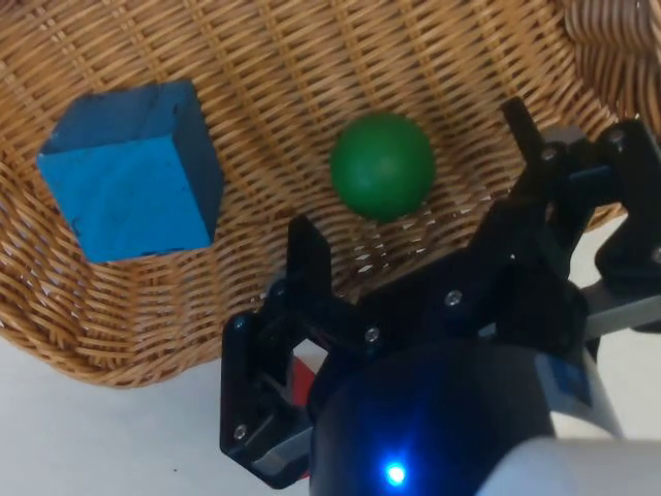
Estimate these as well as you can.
<question>What's the range from the camera to the point at (165, 429) in mm? Roughly is fine.</question>
<answer>428</answer>
<question>Which lies at a shorter distance from the camera: the point at (186, 437) or the point at (108, 35)?</question>
<answer>point at (108, 35)</answer>
<question>Quick one: the point at (193, 443) or the point at (6, 127), which is farther out from the camera?</question>
<answer>point at (193, 443)</answer>
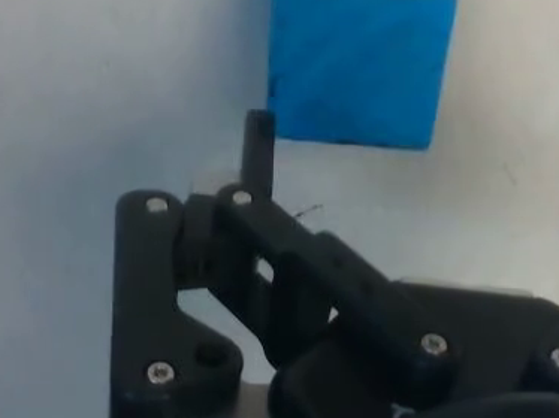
<question>What's the range from the camera to the point at (238, 96) in mm? Roughly is fine.</question>
<answer>321</answer>
<question>Quick one: the point at (124, 76) or the point at (93, 369), which is farther out from the camera?</question>
<answer>point at (93, 369)</answer>
